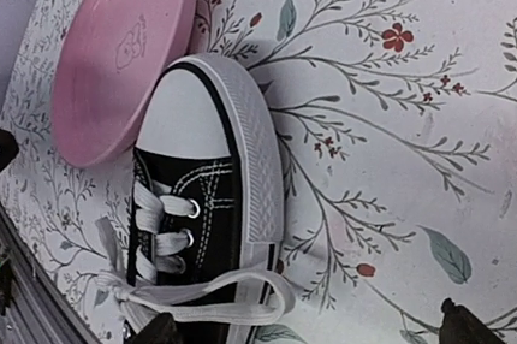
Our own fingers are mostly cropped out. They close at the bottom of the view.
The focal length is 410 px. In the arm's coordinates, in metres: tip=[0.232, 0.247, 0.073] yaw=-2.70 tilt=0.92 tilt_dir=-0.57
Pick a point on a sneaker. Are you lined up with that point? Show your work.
Sneaker: pixel (206, 212)
Going straight down, the gripper lands at: (408, 298)
Error right in the image ≈ -0.080 m
Error up in the image ≈ 0.037 m
Image right, in the arm's axes = (cos(yaw), sin(yaw)) = (cos(-2.70), sin(-2.70)) = (-0.904, -0.427)
Image up, in the arm's axes = (-sin(yaw), cos(yaw)) = (0.427, -0.904)
Move = error right * image right + error up * image up = -0.080 * (-0.904, -0.427) + 0.037 * (0.427, -0.904) = (0.088, 0.001) m
Goal = tip + move = (0.232, 0.247) + (0.088, 0.001) = (0.320, 0.248) m
Distance to move = sqrt(0.088^2 + 0.001^2) = 0.088 m
Lined up (within 0.02 m)? 0.088 >= 0.02, so no
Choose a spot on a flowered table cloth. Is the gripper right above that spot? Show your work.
Flowered table cloth: pixel (452, 13)
Going straight down, the gripper lands at: (408, 298)
Error right in the image ≈ 0.030 m
Error up in the image ≈ 0.113 m
Image right, in the arm's axes = (cos(yaw), sin(yaw)) = (cos(-2.70), sin(-2.70)) = (-0.904, -0.427)
Image up, in the arm's axes = (-sin(yaw), cos(yaw)) = (0.427, -0.904)
Move = error right * image right + error up * image up = 0.030 * (-0.904, -0.427) + 0.113 * (0.427, -0.904) = (0.021, -0.115) m
Goal = tip + move = (0.232, 0.247) + (0.021, -0.115) = (0.253, 0.132) m
Distance to move = sqrt(0.021^2 + (-0.115)^2) = 0.117 m
Lined up (within 0.02 m)? 0.117 >= 0.02, so no
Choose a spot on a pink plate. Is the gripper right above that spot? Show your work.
Pink plate: pixel (131, 25)
Going straight down, the gripper lands at: (408, 298)
Error right in the image ≈ -0.210 m
Error up in the image ≈ 0.191 m
Image right, in the arm's axes = (cos(yaw), sin(yaw)) = (cos(-2.70), sin(-2.70)) = (-0.904, -0.427)
Image up, in the arm's axes = (-sin(yaw), cos(yaw)) = (0.427, -0.904)
Move = error right * image right + error up * image up = -0.210 * (-0.904, -0.427) + 0.191 * (0.427, -0.904) = (0.271, -0.083) m
Goal = tip + move = (0.232, 0.247) + (0.271, -0.083) = (0.503, 0.164) m
Distance to move = sqrt(0.271^2 + (-0.083)^2) = 0.283 m
Lined up (within 0.02 m)? 0.283 >= 0.02, so no
